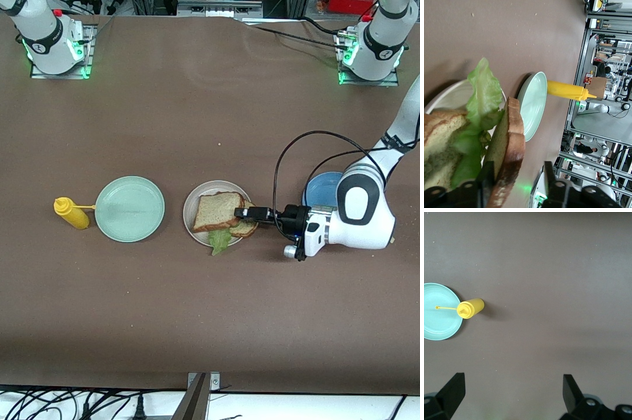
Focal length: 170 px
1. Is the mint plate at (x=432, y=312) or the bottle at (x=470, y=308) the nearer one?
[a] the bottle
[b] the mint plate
a
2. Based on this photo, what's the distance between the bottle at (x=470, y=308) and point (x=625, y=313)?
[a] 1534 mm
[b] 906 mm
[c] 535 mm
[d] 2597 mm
c
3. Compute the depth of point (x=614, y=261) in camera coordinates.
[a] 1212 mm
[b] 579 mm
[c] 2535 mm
b
